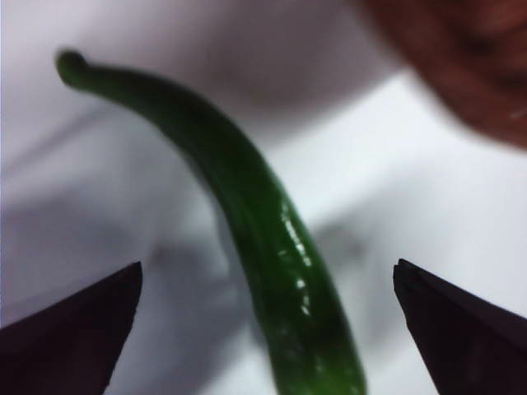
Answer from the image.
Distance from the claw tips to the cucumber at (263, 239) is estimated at 1.9 centimetres.
